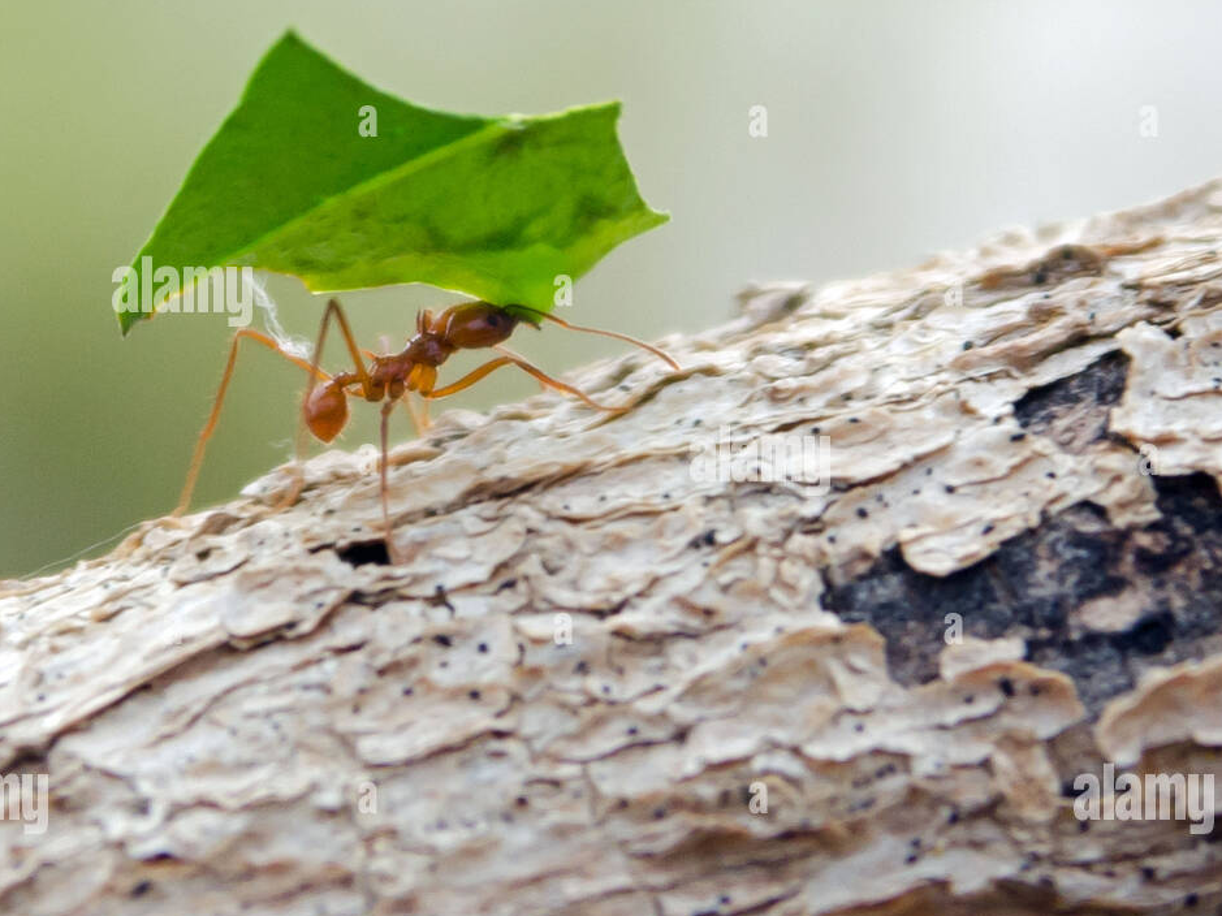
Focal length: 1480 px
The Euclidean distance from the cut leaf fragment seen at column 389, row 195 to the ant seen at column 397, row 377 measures 0.6 inches.
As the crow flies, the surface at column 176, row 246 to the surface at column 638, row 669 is 0.7 inches.
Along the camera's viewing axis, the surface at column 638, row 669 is 1.6 inches out.
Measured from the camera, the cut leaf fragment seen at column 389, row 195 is 1.7 inches away.
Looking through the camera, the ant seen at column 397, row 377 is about 2.3 inches away.
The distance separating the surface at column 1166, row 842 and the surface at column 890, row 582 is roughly 0.4 inches.
